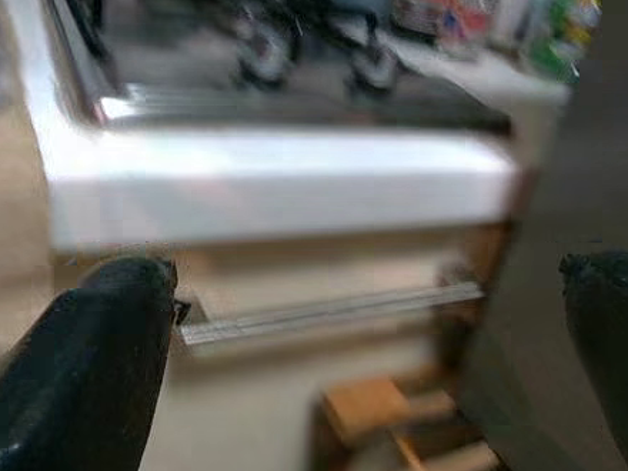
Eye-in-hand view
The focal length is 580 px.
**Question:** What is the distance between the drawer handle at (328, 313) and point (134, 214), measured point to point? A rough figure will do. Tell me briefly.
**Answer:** The distance is about 13 cm.

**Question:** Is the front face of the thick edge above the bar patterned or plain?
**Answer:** Plain, with no pattern

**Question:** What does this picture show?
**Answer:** A blurry close view of a white counter-like edge with a dark surface on top, a straight bar mounted below it, and black gripper fingers at the sides.

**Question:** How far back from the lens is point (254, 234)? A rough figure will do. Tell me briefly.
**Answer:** I'd estimate 28 cm.

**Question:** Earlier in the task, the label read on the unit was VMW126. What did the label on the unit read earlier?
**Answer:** The label on the unit read VMW126.

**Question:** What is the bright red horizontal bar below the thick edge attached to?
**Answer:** The bar is silvery grey, not red; it's on a beige front

